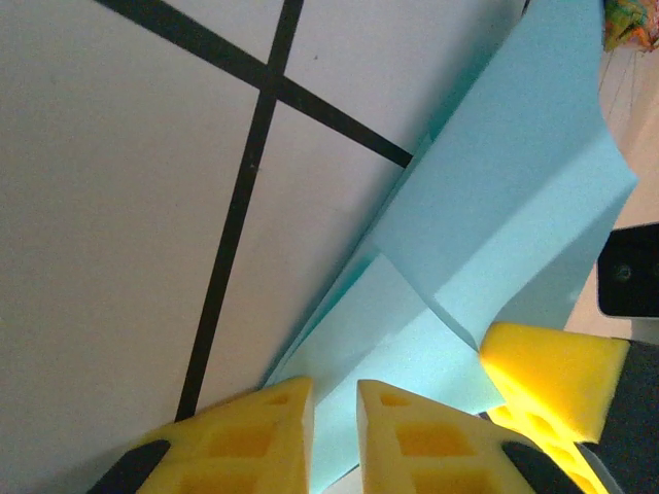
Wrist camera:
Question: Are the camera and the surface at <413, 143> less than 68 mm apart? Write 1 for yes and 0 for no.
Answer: 0

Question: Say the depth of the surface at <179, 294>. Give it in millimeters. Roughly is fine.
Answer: 63 mm

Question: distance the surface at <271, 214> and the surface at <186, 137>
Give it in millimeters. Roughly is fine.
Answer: 22 mm

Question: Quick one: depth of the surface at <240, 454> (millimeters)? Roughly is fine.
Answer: 71 mm

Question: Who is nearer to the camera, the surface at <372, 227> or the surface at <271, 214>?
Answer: The surface at <271, 214>

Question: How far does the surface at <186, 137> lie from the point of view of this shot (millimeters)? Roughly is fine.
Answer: 56 mm

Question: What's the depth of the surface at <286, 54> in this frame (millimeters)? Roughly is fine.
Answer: 65 mm

